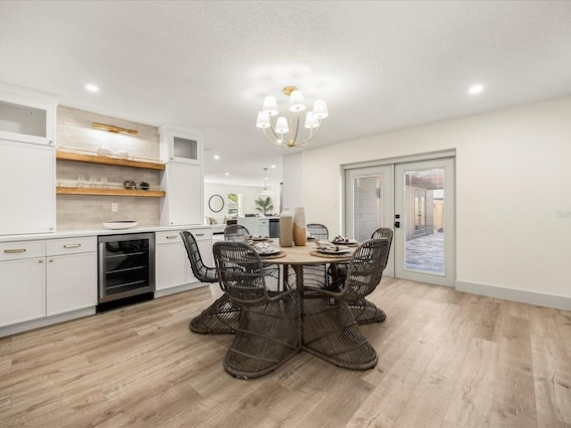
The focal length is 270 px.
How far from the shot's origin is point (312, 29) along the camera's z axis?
6.25 ft

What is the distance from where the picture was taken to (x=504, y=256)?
358 centimetres

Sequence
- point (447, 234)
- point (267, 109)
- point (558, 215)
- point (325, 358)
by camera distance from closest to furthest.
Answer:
1. point (325, 358)
2. point (267, 109)
3. point (558, 215)
4. point (447, 234)

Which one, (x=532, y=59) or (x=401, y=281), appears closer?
(x=532, y=59)

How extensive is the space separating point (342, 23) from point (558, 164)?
3135 millimetres

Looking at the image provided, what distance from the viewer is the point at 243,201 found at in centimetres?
1257

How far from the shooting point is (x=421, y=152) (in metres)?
4.18

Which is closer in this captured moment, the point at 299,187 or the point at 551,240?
the point at 551,240

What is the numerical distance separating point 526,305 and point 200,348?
370 cm

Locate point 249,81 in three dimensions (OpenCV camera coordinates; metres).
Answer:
(-0.36, -1.30, 2.64)

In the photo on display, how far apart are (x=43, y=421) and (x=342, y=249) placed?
2.21 m

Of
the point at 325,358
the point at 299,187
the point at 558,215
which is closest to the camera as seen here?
the point at 325,358

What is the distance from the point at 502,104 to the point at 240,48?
3.25 m

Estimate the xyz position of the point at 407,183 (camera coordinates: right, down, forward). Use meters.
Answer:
(1.98, -0.50, 4.52)

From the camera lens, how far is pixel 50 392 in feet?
5.37

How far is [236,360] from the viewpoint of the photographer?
1.97 metres

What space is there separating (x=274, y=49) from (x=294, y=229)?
160cm

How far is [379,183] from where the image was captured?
4.80 metres

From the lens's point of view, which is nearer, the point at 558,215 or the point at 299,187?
the point at 558,215

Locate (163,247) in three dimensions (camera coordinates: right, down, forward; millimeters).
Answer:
(-1613, 441, 3465)

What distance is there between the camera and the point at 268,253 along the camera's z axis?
7.11 feet

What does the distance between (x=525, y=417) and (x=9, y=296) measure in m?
3.93

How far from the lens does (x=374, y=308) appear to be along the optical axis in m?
3.00
